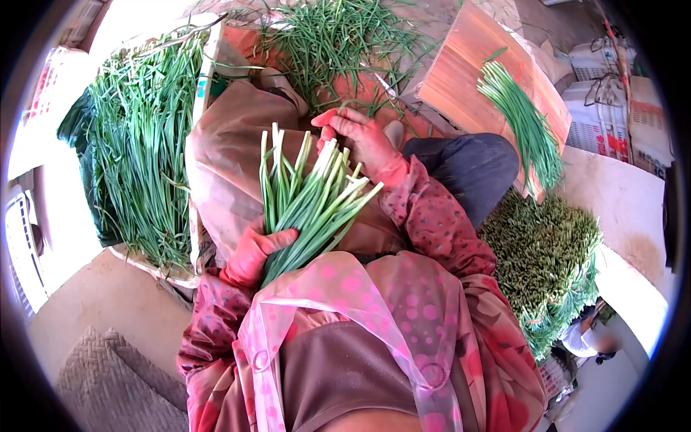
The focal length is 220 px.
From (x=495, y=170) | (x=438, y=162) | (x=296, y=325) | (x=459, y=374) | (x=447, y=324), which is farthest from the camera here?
(x=438, y=162)

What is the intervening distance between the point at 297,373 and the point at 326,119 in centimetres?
30.2

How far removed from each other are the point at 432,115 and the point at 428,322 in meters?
0.69

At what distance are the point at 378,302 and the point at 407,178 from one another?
7.31 inches

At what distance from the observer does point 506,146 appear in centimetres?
32.2

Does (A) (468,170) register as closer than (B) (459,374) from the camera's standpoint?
No

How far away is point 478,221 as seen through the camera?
1.220ft

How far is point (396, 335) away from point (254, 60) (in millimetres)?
832

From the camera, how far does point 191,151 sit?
0.29 meters

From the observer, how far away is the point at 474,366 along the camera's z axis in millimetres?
134

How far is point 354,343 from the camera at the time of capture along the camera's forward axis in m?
0.18

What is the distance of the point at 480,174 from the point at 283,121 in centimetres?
45.9

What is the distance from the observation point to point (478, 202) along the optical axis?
0.36m

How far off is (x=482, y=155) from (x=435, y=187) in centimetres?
13.8

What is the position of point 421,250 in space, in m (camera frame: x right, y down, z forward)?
(0.123, 0.051, 0.332)

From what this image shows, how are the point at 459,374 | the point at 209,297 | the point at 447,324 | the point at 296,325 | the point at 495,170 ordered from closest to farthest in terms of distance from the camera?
the point at 459,374
the point at 447,324
the point at 296,325
the point at 209,297
the point at 495,170

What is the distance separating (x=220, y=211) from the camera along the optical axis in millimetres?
343

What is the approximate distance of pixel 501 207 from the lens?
2.595 feet

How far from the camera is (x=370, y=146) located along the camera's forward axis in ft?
0.93

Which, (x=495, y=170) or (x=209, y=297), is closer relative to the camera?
(x=209, y=297)

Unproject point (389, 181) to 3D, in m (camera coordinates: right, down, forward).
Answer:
(0.066, -0.052, 0.310)

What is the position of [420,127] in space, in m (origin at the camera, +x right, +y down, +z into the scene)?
(0.277, -0.322, 0.712)

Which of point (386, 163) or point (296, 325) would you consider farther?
point (386, 163)
